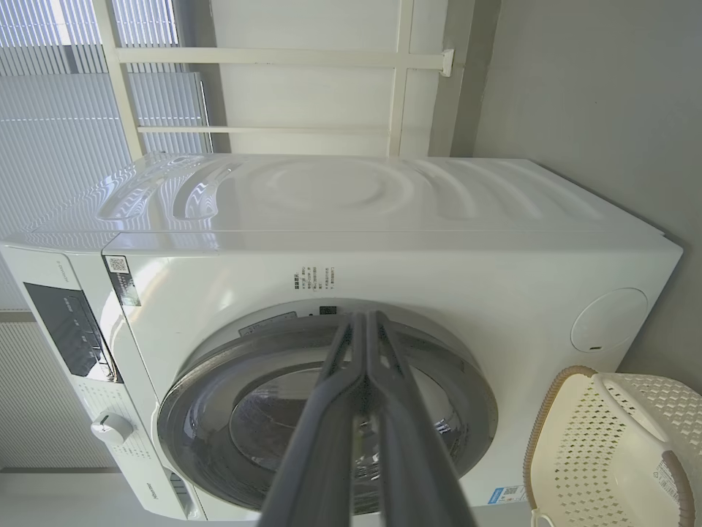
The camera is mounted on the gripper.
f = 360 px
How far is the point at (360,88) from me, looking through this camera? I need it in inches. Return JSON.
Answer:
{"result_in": 40.9}
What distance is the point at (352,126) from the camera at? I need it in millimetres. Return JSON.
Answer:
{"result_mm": 1087}
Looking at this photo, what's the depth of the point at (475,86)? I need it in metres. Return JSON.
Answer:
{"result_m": 0.917}
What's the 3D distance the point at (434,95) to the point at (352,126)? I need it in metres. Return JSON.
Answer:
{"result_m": 0.265}
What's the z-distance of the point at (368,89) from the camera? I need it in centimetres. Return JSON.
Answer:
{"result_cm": 104.3}
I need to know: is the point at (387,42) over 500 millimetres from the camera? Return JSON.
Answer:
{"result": true}
